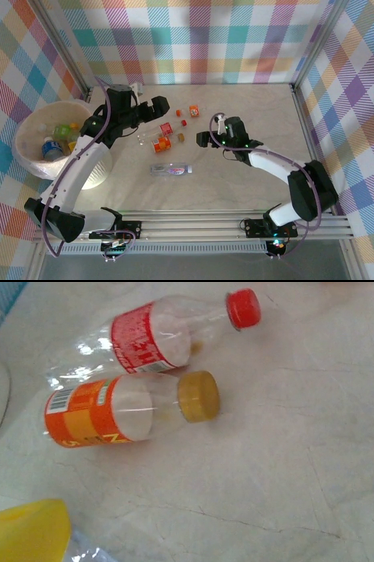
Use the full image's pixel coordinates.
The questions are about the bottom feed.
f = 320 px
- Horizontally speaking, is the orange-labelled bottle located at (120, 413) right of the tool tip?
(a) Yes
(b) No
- (b)
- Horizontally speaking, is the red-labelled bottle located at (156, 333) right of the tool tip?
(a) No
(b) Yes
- (a)
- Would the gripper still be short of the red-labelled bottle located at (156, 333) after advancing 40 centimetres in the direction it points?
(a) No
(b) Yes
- (a)
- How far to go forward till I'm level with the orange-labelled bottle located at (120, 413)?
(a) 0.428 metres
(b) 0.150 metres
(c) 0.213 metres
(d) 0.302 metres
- (b)
